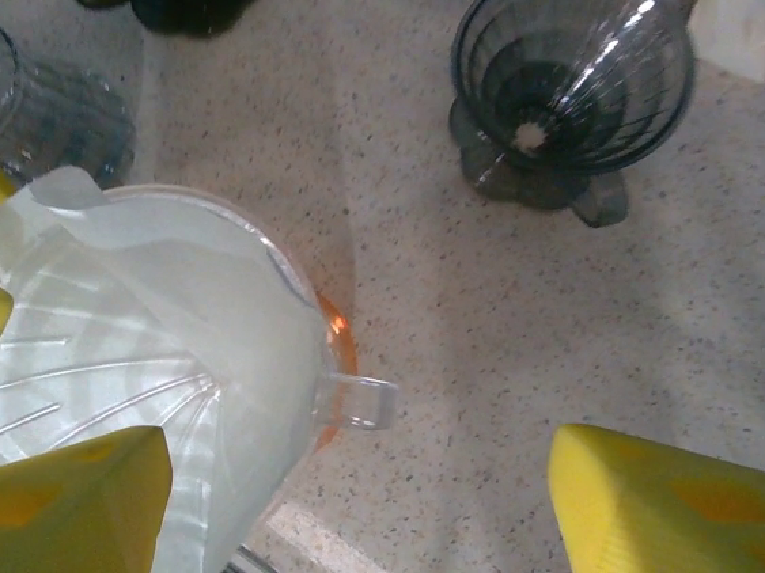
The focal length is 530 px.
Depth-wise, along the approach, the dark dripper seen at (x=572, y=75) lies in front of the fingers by 23 cm.
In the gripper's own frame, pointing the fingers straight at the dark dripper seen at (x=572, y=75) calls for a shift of 12 cm to the right and 3 cm up.
